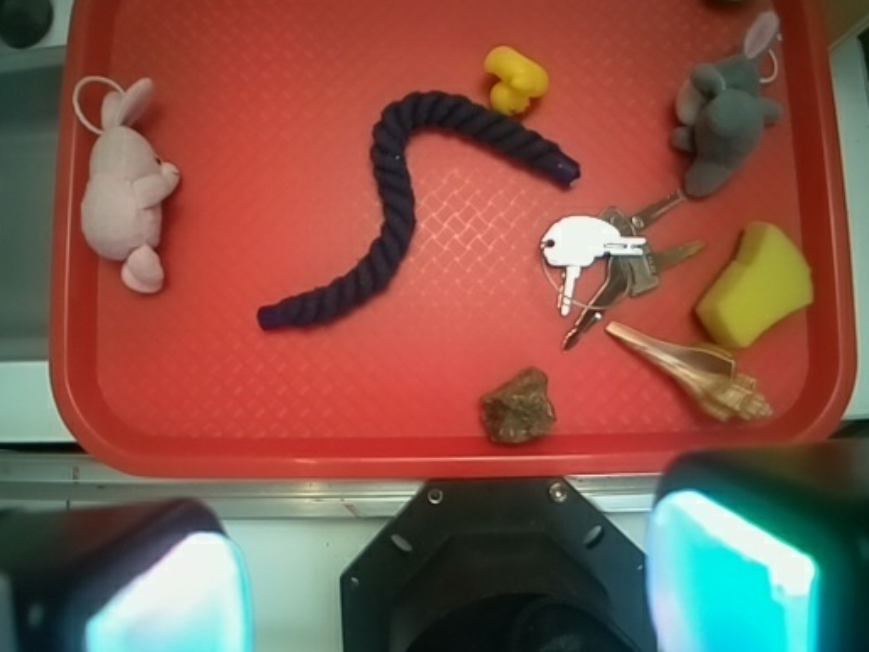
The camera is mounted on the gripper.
> Estimate, in the real 3D scene, the distance from the yellow sponge at (x=756, y=286) to the keys at (x=594, y=252). Tell me briefly.
The distance is about 8 centimeters.
> Determine whether the small yellow toy at (x=516, y=78) is narrower than 1 centimeter.
nope
> Kindly provide the distance between the shell at (x=692, y=369) and the grey mouse at (x=721, y=117). Tell me briefly.
12 centimeters or so.
> I want to know how far the grey mouse at (x=721, y=117) is from the camera. Tell me briefly.
Its depth is about 25 centimeters.
> How far apart, point to point, are the brown rock at (x=516, y=407) and the small yellow toy at (x=516, y=78)? Tell me briefly.
I get 16 centimeters.
> The red tray at (x=278, y=411) and the pink bunny at (x=124, y=195): distance? Tell me briefly.
13 centimeters or so.
